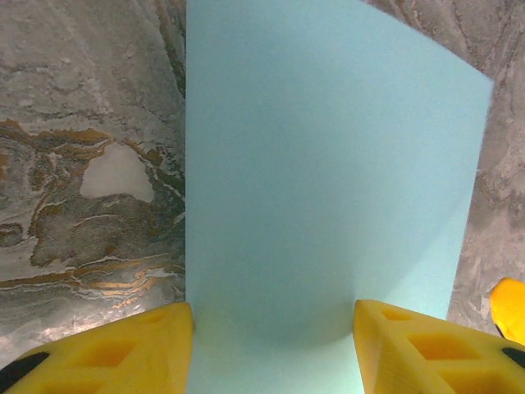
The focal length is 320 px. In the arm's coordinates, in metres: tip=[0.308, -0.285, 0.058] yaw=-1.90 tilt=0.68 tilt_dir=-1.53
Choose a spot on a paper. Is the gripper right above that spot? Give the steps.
Paper: pixel (336, 125)
Going straight down, the gripper lands at: (261, 310)
Error right in the picture ≈ 0.028 m
Error up in the picture ≈ 0.054 m
Picture right, in the arm's axes = (cos(yaw), sin(yaw)) = (cos(-1.90), sin(-1.90)) = (-0.323, -0.946)
Picture up, in the arm's axes = (-sin(yaw), cos(yaw)) = (0.946, -0.323)
Move = error right × picture right + error up × picture up = 0.028 × (-0.323, -0.946) + 0.054 × (0.946, -0.323) = (0.042, -0.044) m
New position = tip + move = (0.308, -0.285) + (0.042, -0.044) = (0.350, -0.329) m
Length of the move = √(0.042² + (-0.044)²) = 0.061 m
Lined up (within 0.02 m)? 0.061 ≥ 0.02, so no
